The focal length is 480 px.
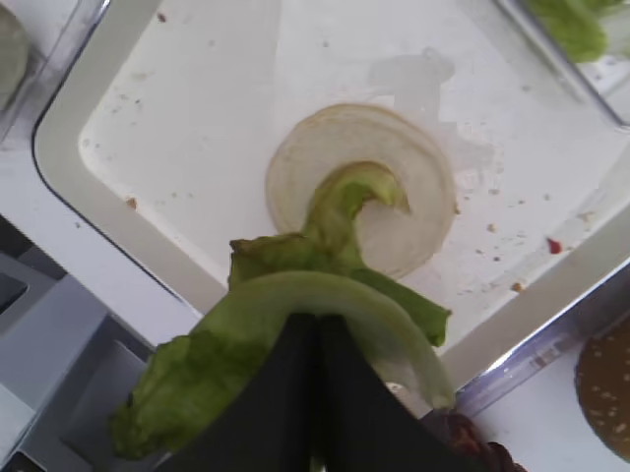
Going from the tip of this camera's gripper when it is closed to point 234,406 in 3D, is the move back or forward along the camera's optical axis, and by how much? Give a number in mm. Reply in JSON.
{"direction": "back", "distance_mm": 41}

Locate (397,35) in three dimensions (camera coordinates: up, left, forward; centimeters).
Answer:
(8.7, -3.7, 22.7)

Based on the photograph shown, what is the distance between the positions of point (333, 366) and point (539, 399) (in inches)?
8.93

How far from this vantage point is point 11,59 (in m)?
0.245

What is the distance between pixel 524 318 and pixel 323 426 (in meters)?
0.174

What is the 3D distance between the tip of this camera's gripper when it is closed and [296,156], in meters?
0.134

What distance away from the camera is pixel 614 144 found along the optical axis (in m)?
0.224

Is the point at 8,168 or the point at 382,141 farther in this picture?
the point at 8,168

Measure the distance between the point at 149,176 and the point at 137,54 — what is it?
0.212 ft

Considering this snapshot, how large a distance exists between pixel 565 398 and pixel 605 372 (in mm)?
70

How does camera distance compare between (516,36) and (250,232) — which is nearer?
(516,36)

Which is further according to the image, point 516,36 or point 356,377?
point 516,36

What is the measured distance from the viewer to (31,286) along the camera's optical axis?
499 millimetres

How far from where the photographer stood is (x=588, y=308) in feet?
0.810

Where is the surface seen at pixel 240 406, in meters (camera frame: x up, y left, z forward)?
(-0.030, 0.012, 0.078)

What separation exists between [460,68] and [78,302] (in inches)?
17.70

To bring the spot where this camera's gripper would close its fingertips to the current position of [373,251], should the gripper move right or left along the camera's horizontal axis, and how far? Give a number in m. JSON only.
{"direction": "right", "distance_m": 0.029}

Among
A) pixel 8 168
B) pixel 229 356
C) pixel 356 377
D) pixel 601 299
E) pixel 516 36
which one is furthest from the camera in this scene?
pixel 8 168

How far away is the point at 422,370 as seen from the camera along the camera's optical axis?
0.378ft

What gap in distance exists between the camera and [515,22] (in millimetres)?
216

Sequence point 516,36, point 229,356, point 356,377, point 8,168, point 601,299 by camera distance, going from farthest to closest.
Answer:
point 8,168, point 601,299, point 516,36, point 229,356, point 356,377

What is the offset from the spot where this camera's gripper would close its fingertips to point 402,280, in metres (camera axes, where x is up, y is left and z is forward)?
(0.000, -0.046, 0.144)

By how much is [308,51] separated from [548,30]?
0.106 metres

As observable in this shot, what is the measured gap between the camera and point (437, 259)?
255 millimetres

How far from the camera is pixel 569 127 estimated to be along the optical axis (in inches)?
8.88

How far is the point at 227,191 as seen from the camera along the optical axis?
26.5cm

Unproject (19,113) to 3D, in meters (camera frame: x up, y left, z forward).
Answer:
(0.060, 0.167, 0.271)
